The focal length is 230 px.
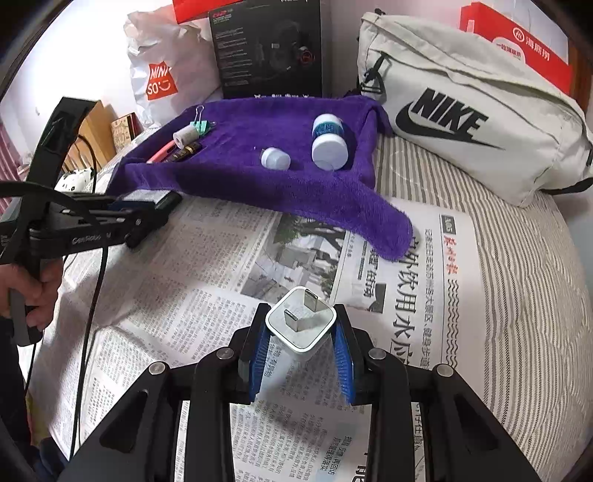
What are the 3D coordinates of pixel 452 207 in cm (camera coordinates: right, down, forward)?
(15.5, -4.6, 19.3)

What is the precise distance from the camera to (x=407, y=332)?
127mm

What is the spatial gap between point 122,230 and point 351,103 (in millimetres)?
315

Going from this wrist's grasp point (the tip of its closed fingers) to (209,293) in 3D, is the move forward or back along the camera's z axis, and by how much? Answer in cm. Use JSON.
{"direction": "forward", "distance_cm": 2.5}

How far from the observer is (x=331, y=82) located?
14.73 inches

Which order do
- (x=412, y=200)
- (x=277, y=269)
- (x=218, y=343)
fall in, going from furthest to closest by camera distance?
1. (x=412, y=200)
2. (x=277, y=269)
3. (x=218, y=343)

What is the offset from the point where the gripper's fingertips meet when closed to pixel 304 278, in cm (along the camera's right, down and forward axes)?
(0.1, -1.8, 2.9)

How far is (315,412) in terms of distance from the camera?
0.327 feet

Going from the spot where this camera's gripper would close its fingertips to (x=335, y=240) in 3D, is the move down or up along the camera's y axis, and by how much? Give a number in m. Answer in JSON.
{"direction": "up", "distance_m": 0.046}

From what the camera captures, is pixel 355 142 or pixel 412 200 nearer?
pixel 412 200

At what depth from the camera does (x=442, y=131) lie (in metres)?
0.21

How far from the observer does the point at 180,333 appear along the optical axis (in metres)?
0.14

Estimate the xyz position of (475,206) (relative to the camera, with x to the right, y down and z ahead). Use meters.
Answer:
(0.190, -0.051, 0.193)

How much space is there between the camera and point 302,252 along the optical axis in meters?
0.17

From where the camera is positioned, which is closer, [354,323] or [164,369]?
[164,369]

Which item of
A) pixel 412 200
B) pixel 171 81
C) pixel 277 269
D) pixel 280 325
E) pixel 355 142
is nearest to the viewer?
pixel 280 325

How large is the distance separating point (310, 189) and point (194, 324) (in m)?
0.13

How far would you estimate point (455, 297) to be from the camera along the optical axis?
134 millimetres

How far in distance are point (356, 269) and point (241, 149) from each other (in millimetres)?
209

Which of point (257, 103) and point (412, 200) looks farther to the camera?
point (257, 103)

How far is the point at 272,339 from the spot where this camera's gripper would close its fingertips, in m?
0.03

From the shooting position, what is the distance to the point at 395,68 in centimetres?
19.9

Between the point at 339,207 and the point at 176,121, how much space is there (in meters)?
0.35

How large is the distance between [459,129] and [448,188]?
76 millimetres

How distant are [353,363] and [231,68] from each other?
19.22 inches

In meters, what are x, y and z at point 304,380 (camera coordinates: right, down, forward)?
(0.002, 0.072, 0.113)

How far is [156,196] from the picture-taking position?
23.1cm
